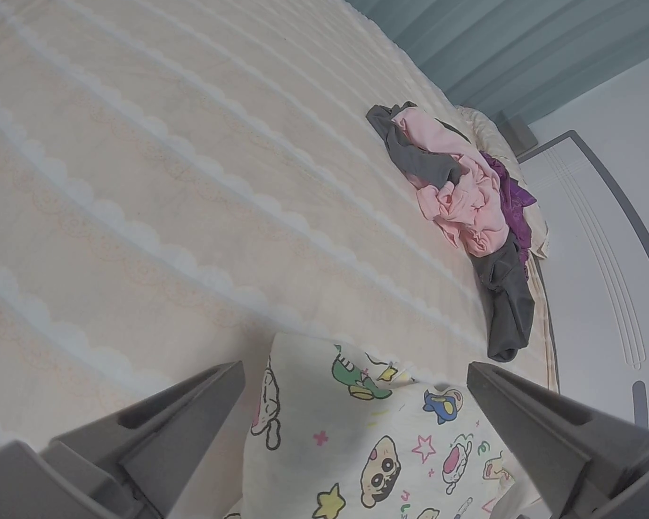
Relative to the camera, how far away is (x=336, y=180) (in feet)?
0.86

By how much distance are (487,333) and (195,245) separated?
1.415 ft

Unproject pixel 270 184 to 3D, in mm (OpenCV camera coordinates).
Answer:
(-49, -67, 213)

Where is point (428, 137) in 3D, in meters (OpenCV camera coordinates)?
(0.176, -0.212, 0.369)

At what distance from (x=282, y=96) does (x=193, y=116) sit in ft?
0.40

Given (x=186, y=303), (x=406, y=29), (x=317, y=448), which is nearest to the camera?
(x=317, y=448)

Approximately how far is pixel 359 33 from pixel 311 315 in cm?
81.2

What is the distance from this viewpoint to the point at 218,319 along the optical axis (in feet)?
0.51

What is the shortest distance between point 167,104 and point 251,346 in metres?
0.22

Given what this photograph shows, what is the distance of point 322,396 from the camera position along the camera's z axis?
0.14 m

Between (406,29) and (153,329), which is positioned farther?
(406,29)

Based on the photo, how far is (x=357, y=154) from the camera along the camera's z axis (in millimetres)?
304

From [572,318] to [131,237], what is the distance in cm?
102.2

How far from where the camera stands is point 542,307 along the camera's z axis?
62.8 cm

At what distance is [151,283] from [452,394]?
10.95 inches

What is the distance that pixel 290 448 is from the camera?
0.381ft

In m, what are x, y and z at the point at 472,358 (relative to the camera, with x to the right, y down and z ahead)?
(0.211, 0.147, 0.303)

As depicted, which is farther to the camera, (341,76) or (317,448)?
(341,76)

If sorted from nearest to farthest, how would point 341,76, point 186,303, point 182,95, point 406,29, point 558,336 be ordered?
point 186,303 → point 182,95 → point 341,76 → point 558,336 → point 406,29

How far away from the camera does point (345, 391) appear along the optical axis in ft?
0.48

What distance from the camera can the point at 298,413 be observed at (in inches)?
5.06

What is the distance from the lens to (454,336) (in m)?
0.29

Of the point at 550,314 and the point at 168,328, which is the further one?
the point at 550,314
